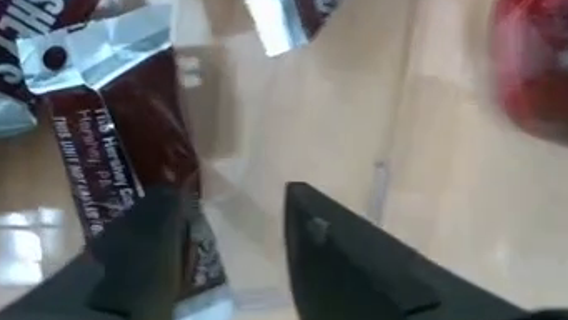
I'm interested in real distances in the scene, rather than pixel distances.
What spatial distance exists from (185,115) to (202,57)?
1.5cm

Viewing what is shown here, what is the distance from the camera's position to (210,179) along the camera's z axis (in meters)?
0.137

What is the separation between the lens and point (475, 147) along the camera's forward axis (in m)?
0.174

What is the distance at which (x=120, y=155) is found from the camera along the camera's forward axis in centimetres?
10.9

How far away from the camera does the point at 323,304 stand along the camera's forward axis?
0.087 meters

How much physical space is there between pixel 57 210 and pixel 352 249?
0.075 meters

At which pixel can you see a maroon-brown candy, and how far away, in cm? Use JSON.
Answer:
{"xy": [137, 152], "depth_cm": 11.1}

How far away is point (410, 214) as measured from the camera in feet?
0.558

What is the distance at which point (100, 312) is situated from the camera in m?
0.057

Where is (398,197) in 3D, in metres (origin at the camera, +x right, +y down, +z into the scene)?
(0.032, 0.010, 0.166)

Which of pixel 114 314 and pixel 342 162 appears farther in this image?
pixel 342 162

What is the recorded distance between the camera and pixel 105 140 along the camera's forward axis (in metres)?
0.108

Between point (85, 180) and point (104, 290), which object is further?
point (85, 180)

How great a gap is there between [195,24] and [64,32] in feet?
0.109

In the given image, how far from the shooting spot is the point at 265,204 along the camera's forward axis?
0.481 feet

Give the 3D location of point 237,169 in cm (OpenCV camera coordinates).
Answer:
(-1.2, 0.2, 14.0)

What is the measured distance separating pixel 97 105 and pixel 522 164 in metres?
0.137

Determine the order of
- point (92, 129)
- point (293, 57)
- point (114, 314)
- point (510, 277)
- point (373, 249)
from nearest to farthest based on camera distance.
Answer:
point (114, 314)
point (373, 249)
point (92, 129)
point (293, 57)
point (510, 277)
